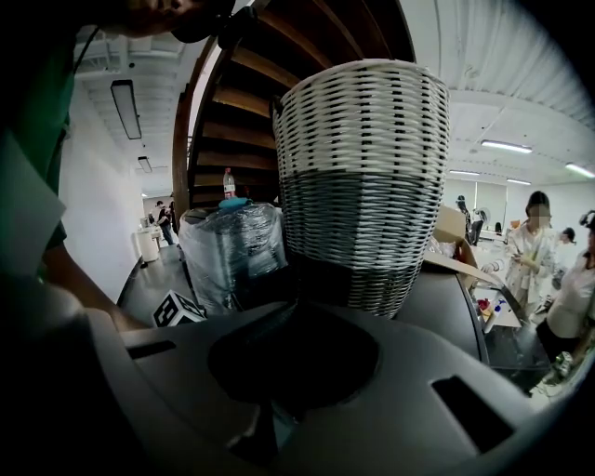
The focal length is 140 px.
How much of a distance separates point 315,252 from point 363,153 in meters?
0.174

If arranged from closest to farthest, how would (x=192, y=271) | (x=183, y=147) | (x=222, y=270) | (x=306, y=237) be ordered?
(x=306, y=237)
(x=222, y=270)
(x=192, y=271)
(x=183, y=147)

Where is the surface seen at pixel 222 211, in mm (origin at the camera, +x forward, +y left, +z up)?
(637, 374, 111)

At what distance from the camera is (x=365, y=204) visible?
174mm

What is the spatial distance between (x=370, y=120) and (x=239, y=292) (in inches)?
32.92

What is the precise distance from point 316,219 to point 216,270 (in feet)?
2.129

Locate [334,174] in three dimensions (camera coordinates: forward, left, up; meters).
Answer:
(0.178, -0.048, 0.080)

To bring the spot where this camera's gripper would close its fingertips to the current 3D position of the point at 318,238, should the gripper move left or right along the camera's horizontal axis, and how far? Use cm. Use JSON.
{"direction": "right", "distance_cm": 4.1}

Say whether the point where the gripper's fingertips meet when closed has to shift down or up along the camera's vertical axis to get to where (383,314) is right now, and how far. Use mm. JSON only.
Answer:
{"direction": "down", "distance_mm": 106}

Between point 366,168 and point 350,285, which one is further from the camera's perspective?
point 350,285

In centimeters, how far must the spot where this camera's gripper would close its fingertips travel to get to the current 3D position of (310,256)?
16.1

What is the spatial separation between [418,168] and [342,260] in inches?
6.69

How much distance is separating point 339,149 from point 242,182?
5.414ft

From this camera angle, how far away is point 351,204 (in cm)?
18.3

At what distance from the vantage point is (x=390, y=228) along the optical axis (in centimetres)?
17.5

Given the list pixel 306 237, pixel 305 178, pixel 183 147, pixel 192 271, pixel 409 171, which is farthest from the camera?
pixel 183 147

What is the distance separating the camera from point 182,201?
1.143 meters

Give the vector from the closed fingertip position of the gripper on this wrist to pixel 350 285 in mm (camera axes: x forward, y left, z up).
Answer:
(120, -97, -37)

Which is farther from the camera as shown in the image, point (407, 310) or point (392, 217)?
point (407, 310)

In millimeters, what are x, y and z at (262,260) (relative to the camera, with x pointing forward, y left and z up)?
(791, 209, -155)

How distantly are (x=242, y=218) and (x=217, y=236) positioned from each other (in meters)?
0.152

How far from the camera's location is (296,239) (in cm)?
28.7

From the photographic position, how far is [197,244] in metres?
0.630

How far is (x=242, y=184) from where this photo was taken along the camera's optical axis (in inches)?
61.27

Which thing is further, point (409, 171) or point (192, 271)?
point (192, 271)

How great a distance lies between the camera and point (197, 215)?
0.652m

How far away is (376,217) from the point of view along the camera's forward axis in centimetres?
17.6
